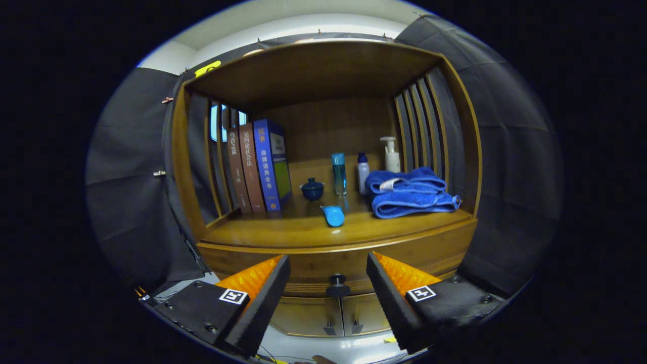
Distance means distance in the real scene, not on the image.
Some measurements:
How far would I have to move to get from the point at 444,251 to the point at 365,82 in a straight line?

Approximately 0.490 m.

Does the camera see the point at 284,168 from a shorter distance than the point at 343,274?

No.

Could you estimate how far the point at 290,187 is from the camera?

Approximately 0.551 m.

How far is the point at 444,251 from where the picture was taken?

Approximately 0.214 m.

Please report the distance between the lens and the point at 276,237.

Approximately 0.263 m.

